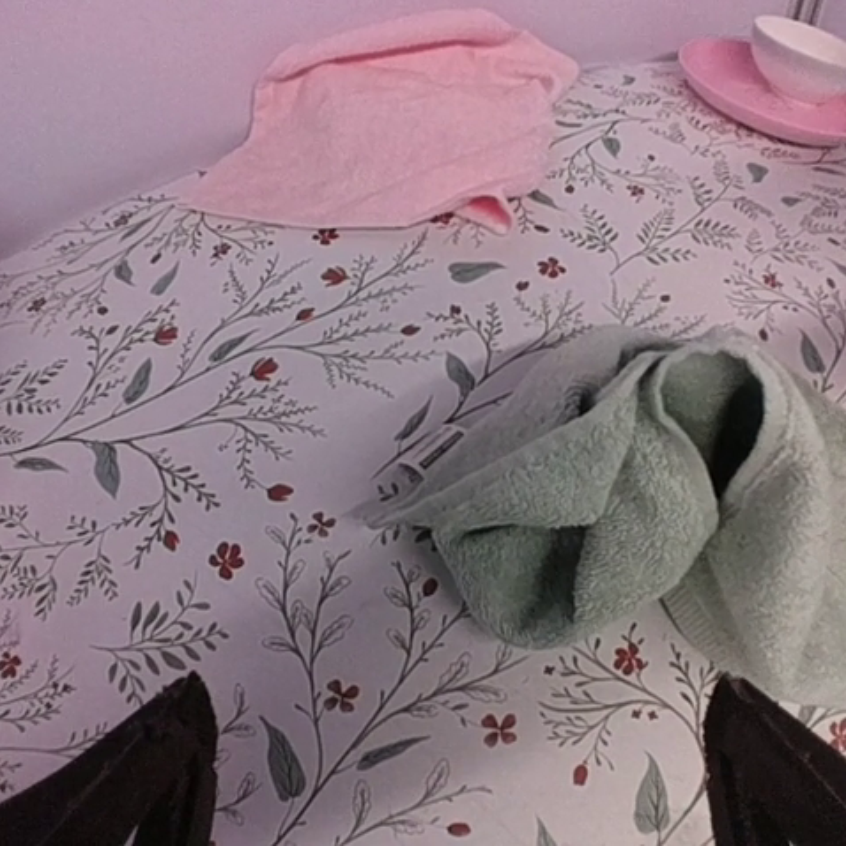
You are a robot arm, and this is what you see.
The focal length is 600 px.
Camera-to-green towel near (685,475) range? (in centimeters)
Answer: 16.4 centimeters
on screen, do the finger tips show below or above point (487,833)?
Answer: Above
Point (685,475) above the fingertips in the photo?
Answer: Yes
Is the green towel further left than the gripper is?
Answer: No
